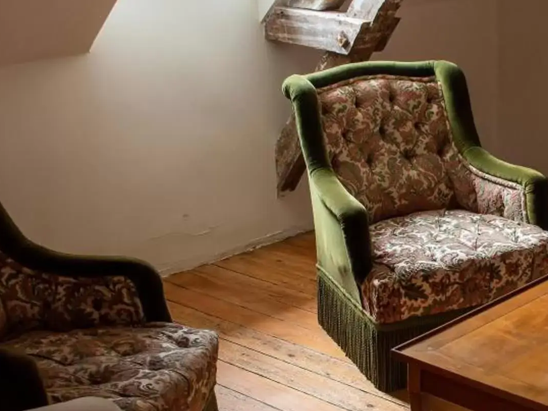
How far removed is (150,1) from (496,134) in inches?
87.7

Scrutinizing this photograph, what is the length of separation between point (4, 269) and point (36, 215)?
110 cm

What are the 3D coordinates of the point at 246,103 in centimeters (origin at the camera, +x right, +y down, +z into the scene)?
(-11, -41, 451)

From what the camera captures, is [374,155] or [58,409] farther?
[374,155]

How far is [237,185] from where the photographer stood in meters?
4.57

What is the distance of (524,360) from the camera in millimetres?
2333

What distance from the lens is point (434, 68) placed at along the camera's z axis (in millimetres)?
3886

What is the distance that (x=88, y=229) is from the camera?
416cm

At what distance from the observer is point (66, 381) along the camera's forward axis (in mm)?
2565

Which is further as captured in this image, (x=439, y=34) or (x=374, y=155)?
(x=439, y=34)

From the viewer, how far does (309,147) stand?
11.7 ft

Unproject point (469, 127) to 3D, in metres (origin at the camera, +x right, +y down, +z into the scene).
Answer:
(0.68, -0.27, 3.81)

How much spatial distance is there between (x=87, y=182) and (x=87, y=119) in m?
0.23

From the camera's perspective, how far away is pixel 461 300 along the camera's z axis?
328 cm

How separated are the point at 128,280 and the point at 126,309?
7cm

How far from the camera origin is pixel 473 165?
3.74 meters

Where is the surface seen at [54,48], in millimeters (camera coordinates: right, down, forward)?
(-729, -526, 3892)

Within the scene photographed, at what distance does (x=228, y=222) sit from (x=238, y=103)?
486 mm

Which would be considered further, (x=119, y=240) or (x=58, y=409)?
(x=119, y=240)

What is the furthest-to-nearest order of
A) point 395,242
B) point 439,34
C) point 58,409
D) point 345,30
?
point 439,34 → point 345,30 → point 395,242 → point 58,409

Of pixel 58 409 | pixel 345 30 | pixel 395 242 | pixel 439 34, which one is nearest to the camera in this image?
pixel 58 409

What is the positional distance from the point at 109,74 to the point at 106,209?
489 millimetres

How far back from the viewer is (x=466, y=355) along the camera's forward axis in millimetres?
2369
